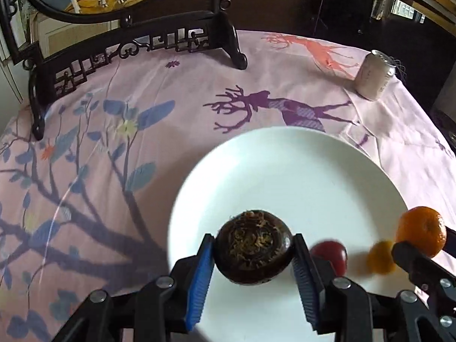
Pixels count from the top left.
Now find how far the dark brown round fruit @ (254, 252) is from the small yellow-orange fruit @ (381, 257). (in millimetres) 152 millimetres
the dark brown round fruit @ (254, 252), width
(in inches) 1.7 inches
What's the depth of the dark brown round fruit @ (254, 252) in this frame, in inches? 4.3 inches
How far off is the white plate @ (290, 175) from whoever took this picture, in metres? 0.254 metres
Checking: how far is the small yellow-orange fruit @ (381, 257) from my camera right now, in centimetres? 18.8 centimetres
